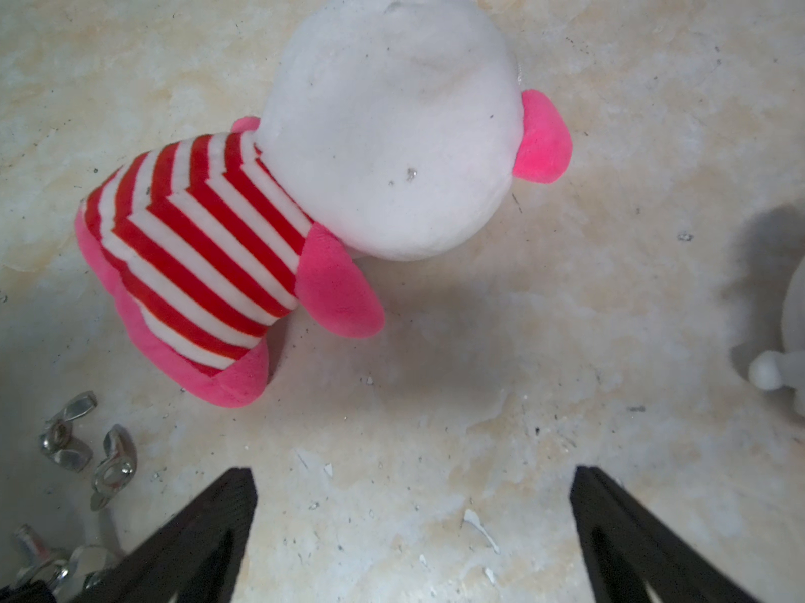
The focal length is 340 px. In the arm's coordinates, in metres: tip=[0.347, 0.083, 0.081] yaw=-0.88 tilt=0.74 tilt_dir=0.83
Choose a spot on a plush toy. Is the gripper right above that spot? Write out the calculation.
Plush toy: at (399, 130)
Where the gripper would land: (419, 450)
Error right in the picture ~ 0.000 m
Error up in the picture ~ 0.102 m
Picture right, in the arm's axes = (cos(yaw), sin(yaw)) = (cos(-0.88), sin(-0.88)) = (0.637, -0.771)
Picture up, in the arm's axes = (-sin(yaw), cos(yaw)) = (0.771, 0.637)
Move = error right * picture right + error up * picture up = 0.000 * (0.637, -0.771) + 0.102 * (0.771, 0.637) = (0.079, 0.065) m
New position = tip + move = (0.347, 0.083) + (0.079, 0.065) = (0.426, 0.148) m
Length of the move = sqrt(0.079**2 + 0.065**2) = 0.102 m
Lined up (within 0.02 m)? 0.102 >= 0.02, so no
